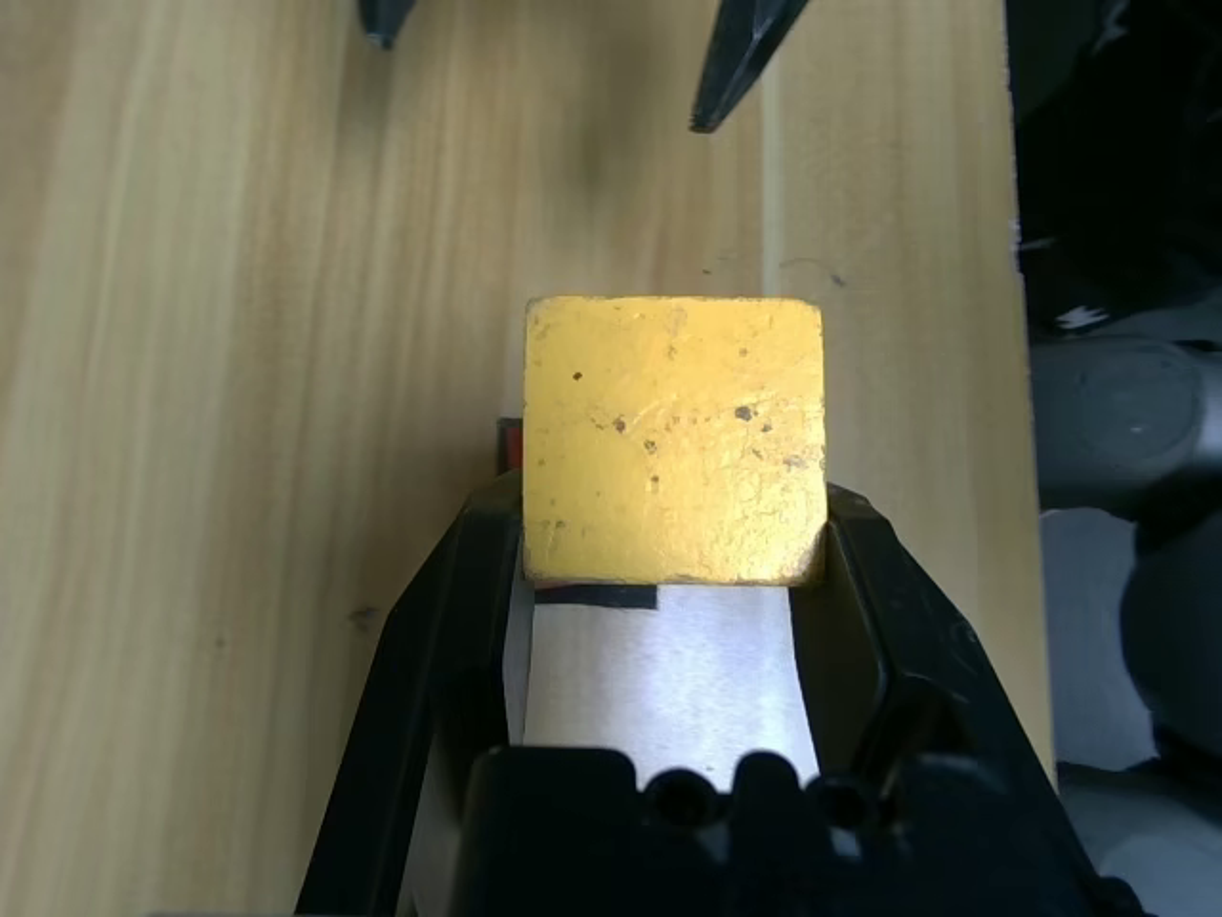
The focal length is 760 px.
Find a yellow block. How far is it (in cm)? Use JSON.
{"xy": [674, 442], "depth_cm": 10.3}
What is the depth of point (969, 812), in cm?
6.1
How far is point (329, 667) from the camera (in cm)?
21.0
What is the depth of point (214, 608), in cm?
20.9
